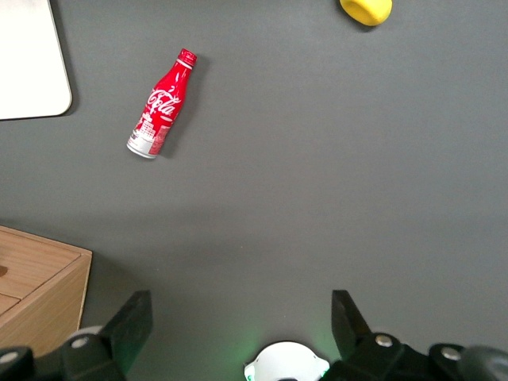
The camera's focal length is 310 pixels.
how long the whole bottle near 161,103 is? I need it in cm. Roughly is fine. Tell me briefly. The estimate for the length of the whole bottle near 161,103 is 19 cm.
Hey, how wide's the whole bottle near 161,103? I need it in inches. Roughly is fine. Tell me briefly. A grasp on the whole bottle near 161,103 requires a jaw opening of about 2 in.
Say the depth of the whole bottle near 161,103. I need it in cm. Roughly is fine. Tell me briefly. The estimated depth of the whole bottle near 161,103 from the camera is 48 cm.
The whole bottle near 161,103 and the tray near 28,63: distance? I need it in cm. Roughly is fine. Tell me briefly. As the crow flies, the whole bottle near 161,103 to the tray near 28,63 is 25 cm.
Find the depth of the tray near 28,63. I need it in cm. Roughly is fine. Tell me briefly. In this image, the depth of the tray near 28,63 is roughly 51 cm.
